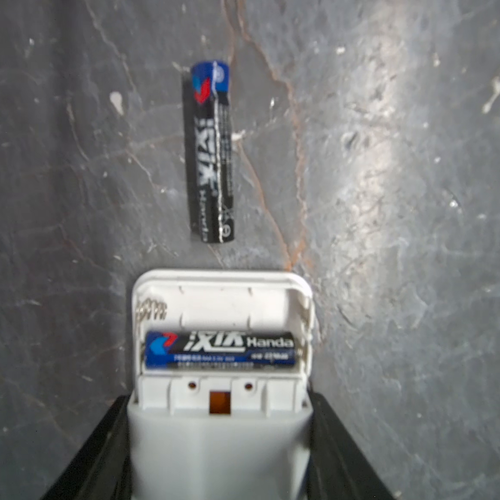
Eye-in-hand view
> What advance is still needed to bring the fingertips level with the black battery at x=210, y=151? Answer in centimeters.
about 1.6 cm
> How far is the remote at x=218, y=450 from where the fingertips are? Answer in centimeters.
about 1.4 cm
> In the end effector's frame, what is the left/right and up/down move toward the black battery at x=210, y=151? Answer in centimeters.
left: 0.1 cm, then up: 7.5 cm
